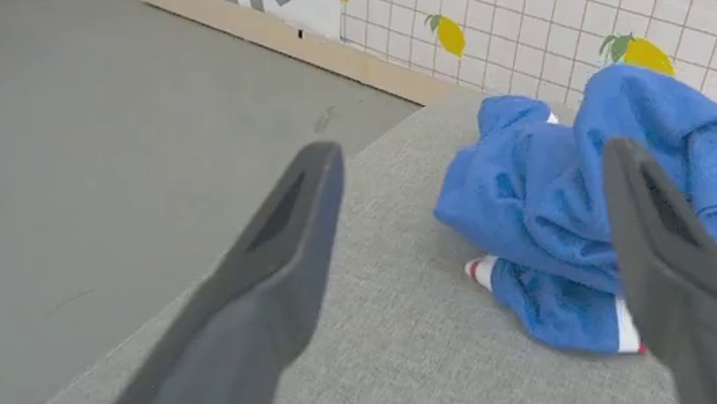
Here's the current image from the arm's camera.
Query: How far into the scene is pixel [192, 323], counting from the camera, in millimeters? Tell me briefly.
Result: Pixel [192, 323] sits 79 millimeters from the camera.
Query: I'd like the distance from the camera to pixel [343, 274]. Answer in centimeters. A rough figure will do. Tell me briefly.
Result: Looking through the camera, pixel [343, 274] is about 36 centimeters away.
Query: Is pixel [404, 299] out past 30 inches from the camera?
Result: no
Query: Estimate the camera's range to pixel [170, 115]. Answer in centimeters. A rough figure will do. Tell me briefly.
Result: Pixel [170, 115] lies at roughly 120 centimeters from the camera.
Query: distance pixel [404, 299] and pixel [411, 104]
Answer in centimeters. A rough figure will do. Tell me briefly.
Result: In the real scene, pixel [404, 299] and pixel [411, 104] are separated by 92 centimeters, point to point.
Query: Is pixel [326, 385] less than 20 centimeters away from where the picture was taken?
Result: no
